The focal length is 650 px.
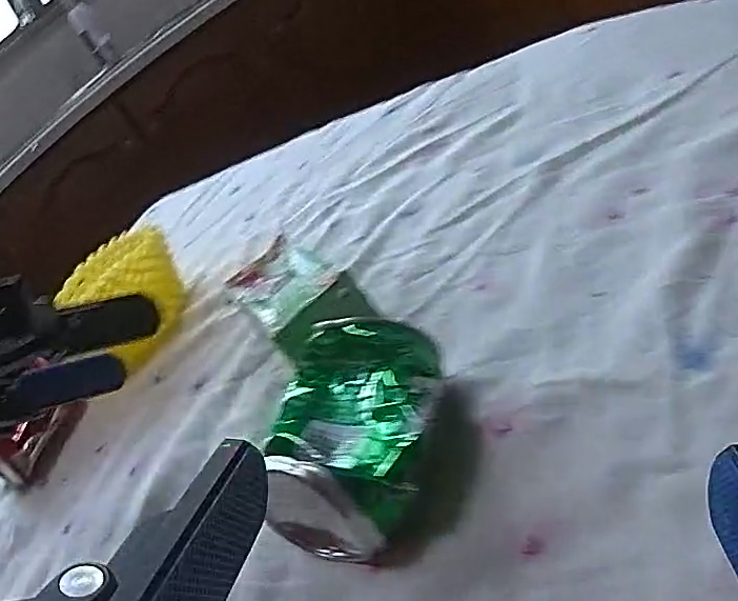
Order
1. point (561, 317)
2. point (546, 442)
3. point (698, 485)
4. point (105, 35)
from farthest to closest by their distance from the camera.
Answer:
1. point (105, 35)
2. point (561, 317)
3. point (546, 442)
4. point (698, 485)

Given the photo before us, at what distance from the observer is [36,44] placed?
61.63 inches

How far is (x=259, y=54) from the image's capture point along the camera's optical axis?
1370mm

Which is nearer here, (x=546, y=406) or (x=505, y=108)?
(x=546, y=406)

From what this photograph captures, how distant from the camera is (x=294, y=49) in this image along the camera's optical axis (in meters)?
1.394

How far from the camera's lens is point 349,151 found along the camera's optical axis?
1.584 ft

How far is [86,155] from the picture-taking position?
1286 millimetres

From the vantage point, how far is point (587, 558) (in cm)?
17.2

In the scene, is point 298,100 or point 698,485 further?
point 298,100

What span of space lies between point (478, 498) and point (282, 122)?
1.328 meters

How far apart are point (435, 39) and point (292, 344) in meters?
1.333

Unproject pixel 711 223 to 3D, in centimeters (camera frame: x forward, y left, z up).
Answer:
(23.6, -13.8, 3.1)

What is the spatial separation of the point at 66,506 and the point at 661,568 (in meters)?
0.330

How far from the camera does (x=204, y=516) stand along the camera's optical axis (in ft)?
0.320

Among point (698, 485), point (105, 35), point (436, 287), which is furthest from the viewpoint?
point (105, 35)

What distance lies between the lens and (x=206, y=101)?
1.355 m

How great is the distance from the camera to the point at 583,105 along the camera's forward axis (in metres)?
0.354

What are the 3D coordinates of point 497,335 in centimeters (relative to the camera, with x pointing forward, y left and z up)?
(26.0, -5.2, -1.4)

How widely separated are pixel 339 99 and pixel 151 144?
17.54 inches

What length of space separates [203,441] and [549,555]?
196mm

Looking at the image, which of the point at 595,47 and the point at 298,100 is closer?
the point at 595,47

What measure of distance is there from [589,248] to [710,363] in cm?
8.8

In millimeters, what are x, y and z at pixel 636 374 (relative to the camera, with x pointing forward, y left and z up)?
(208, -91, -26)
